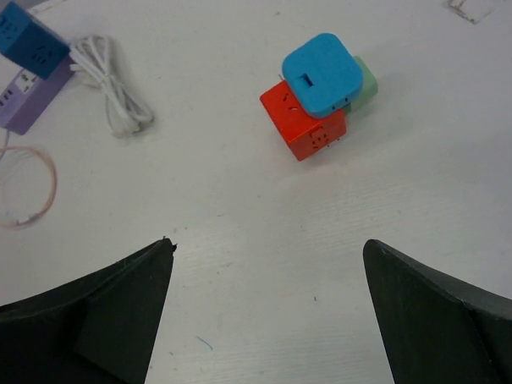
Left of the end effector or right of it, where's the red cube socket?
A: right
B: left
A

How far should I advance the hand so its fingertips are level with the red cube socket?
A: 0.077 m
B: 0.161 m
C: 0.037 m
B

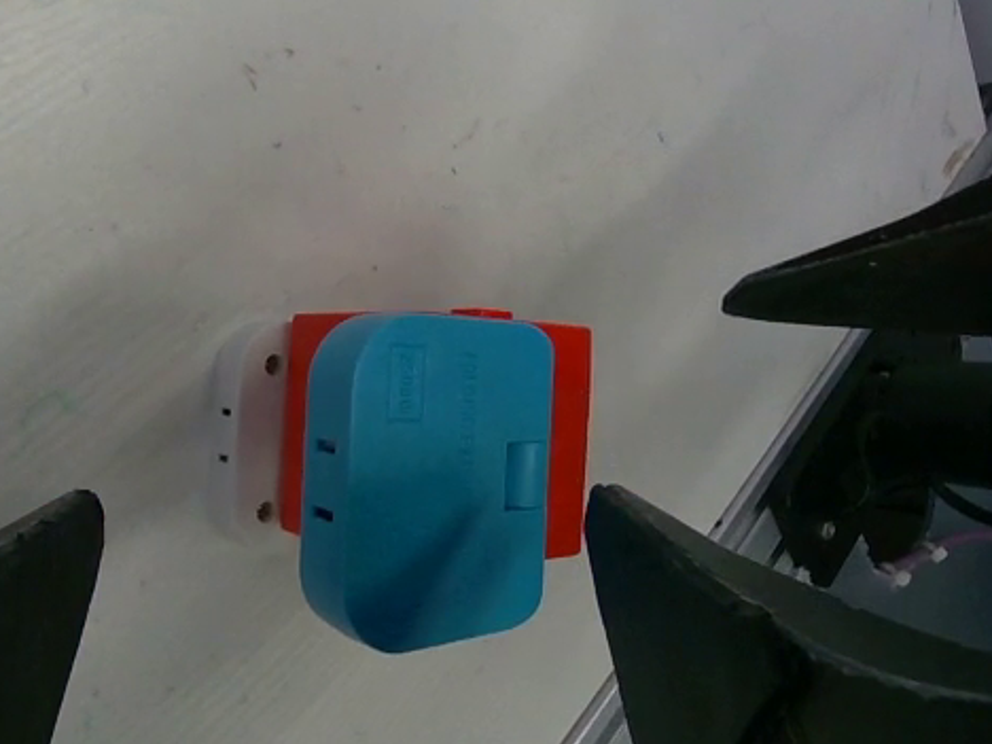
Left of the end effector or right of it, where's the blue socket block located at (x=427, y=405)?
A: right
B: left
A

How far should I advance the hand so its fingertips are level with the red plug block located at (x=573, y=344)?
A: 0.106 m
B: 0.058 m
C: 0.195 m
B

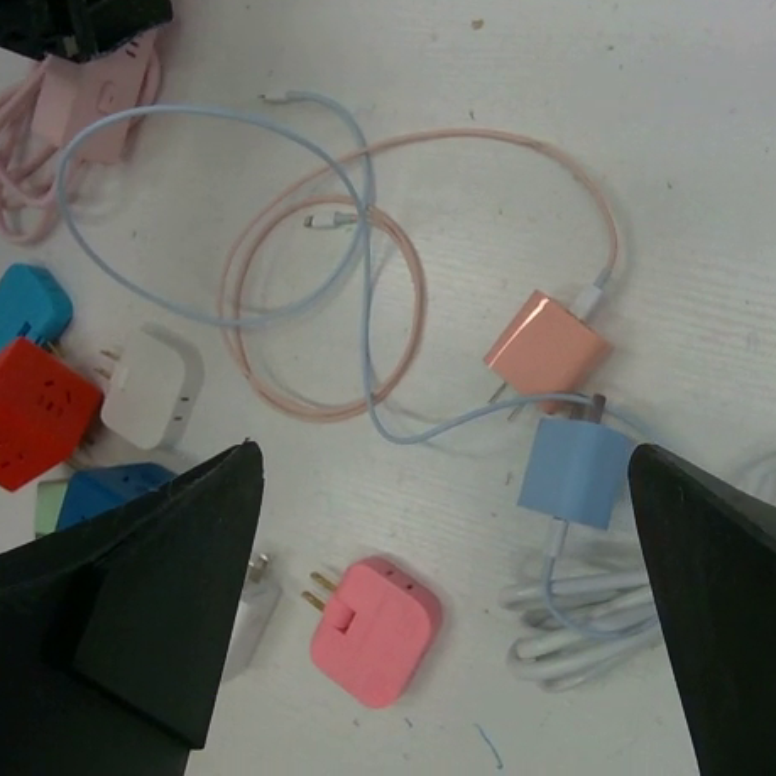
Left of the end effector or right of it, where's the blue cube socket located at (x=29, y=306)?
A: right
B: left
B

How far should I advance the hand so its fingertips are level with the blue cube socket located at (x=29, y=306)?
A: 0.134 m
B: 0.077 m
C: 0.403 m
D: 0.232 m
D

